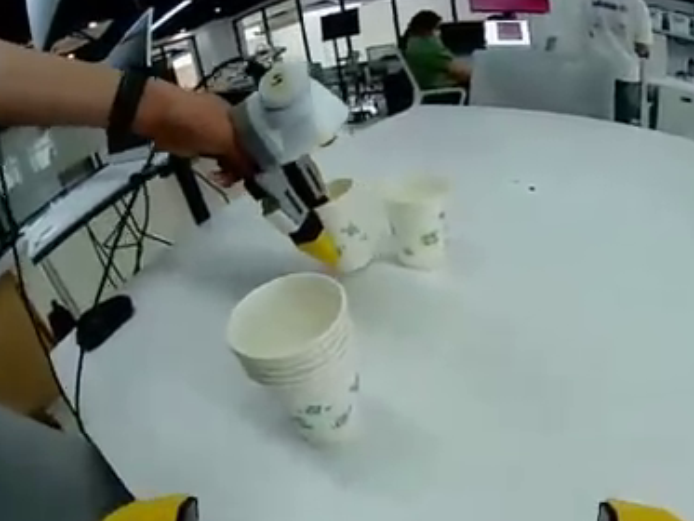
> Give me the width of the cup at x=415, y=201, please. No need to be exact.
53 millimetres.
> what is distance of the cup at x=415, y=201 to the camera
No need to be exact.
364 millimetres.
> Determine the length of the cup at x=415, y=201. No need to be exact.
98 millimetres.
